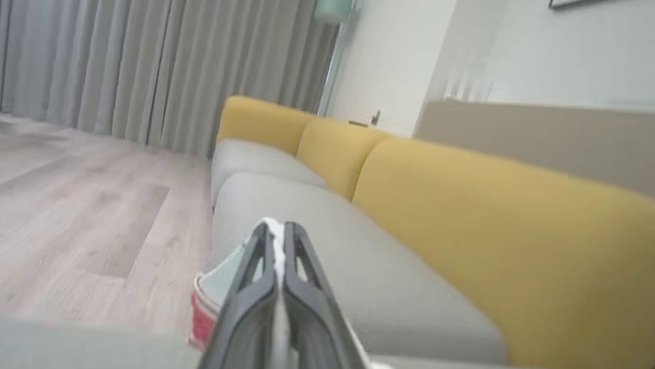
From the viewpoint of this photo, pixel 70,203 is 1535 millimeters away.
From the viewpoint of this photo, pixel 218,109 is 3446 millimeters away.
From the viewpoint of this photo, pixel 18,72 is 2873 millimeters away.
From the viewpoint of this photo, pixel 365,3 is 3130 millimeters away.
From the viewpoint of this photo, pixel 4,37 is 2796 millimeters away.
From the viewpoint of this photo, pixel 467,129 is 1658 millimeters away.
